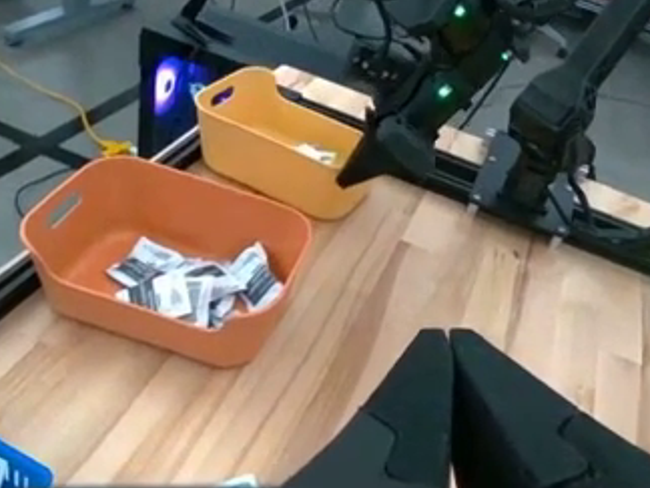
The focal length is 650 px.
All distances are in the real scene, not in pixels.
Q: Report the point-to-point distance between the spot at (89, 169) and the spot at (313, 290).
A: 222mm
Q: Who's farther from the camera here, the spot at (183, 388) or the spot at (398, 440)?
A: the spot at (183, 388)
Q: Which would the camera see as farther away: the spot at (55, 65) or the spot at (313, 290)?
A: the spot at (55, 65)
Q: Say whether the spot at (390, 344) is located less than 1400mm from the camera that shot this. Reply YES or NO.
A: YES
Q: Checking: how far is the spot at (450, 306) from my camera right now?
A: 638mm
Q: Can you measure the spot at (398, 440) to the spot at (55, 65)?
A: 2789mm
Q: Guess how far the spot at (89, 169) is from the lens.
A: 574mm
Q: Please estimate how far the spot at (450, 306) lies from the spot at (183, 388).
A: 270mm
